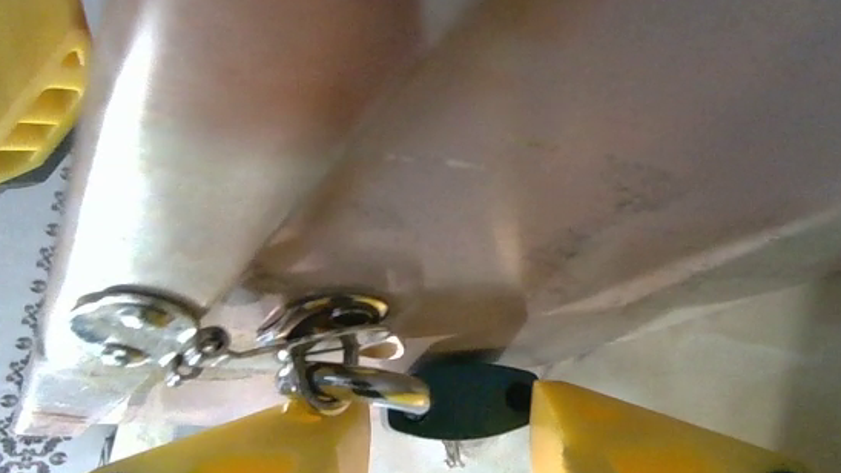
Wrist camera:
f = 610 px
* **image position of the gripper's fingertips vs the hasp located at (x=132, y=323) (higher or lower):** lower
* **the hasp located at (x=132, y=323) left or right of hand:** left
